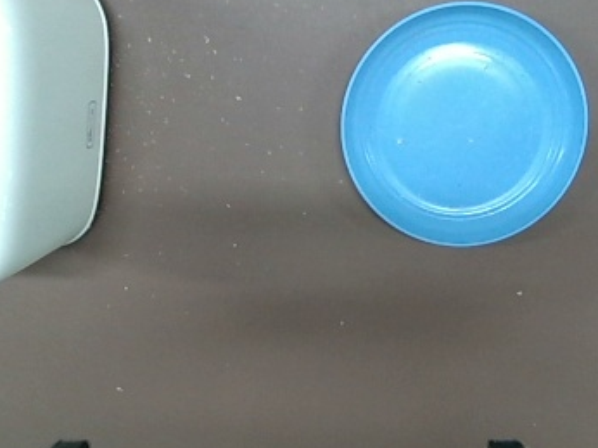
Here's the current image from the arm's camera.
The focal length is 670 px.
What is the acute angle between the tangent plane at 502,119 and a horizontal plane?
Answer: about 2 degrees
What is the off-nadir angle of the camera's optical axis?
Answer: about 15 degrees
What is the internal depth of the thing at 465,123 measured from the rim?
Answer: about 1.5 centimeters
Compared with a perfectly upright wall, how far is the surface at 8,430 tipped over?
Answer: about 90 degrees
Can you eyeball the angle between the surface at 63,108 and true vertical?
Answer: about 0 degrees
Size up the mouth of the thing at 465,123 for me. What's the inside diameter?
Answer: about 18.6 centimeters
